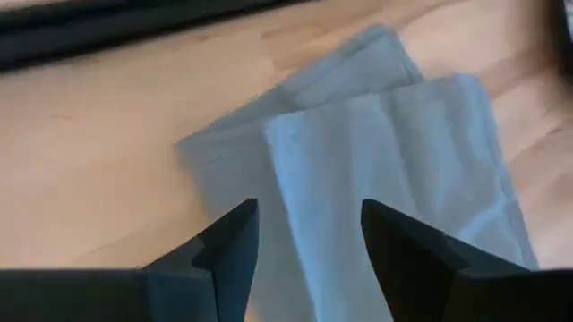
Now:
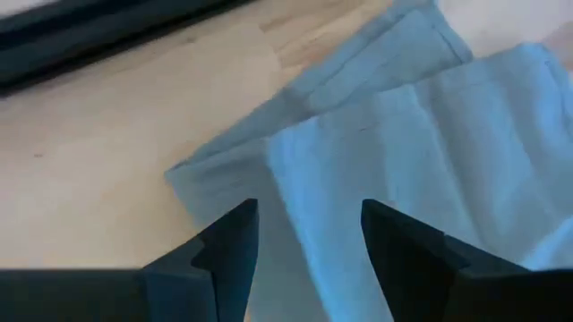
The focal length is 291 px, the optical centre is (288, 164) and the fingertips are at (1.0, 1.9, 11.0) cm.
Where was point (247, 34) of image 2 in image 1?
[250, 40]
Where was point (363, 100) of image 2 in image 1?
[339, 103]
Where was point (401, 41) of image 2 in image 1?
[371, 59]
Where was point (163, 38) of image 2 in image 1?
[182, 33]
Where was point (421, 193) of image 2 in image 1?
[379, 180]
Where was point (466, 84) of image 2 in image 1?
[417, 100]
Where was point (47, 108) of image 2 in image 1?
[74, 80]
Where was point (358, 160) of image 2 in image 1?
[333, 150]
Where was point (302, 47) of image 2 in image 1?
[292, 56]
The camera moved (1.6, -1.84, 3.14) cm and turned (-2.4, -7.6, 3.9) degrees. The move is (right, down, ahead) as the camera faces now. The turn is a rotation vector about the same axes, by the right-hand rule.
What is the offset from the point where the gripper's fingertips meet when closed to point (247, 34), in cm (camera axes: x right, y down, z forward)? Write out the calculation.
In image 1: (250, 40)
Lens distortion: small
Corrected for the turn = (250, 40) rotated by (2.4, 7.6, -3.9) degrees = (280, 28)
Shift in x = 280 - 247 = 33 px
Pixels from centre = 280 - 288 = -8 px
Depth = (focal length × move right - pixels from centre × move ahead) / shift = (291 × 1.6 - (-8) × 3.14) / 33 = (465.6 - (-25.12)) / 33 = 490.72 / 33 = 14.9 cm
Right of the camera = (x - centre x) × depth / focal length = (247 - 288) × 14.9 / 291 = -2.1 cm
Down from the camera = (y - centre y) × depth / focal length = (34 - 164) × 14.9 / 291 = -6.7 cm
Offset = (right, down, depth) - fingertips = (-2.1, -6.7, 14.9) - (1.0, 1.9, 11.0) = (-3.1, -8.6, 3.9) cm
If I closed now, would that point be between the fingertips? no
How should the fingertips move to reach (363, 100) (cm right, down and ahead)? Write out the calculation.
In image 1: (339, 103)
Lens distortion: small
Corrected for the turn = (339, 103) rotated by (2.4, 7.6, -3.9) degrees = (376, 83)
Shift in y = 83 - 100 = -17 px
Pixels from centre = 83 - 164 = -81 px
Depth = (focal length × move down - pixels from centre × move ahead) / shift = (291 × (-1.84) - (-81) × 3.14) / (-17) = (-535.44 - (-254.34)) / (-17) = -281.1 / (-17) = 16.5 cm
Right of the camera = (x - centre x) × depth / focal length = (363 - 288) × 16.5 / 291 = 4.3 cm
Down from the camera = (y - centre y) × depth / focal length = (100 - 164) × 16.5 / 291 = -3.6 cm
Offset = (right, down, depth) - fingertips = (4.3, -3.6, 16.5) - (1.0, 1.9, 11.0) = (3.3, -5.5, 5.5) cm
If I closed now, would that point be between the fingertips? no
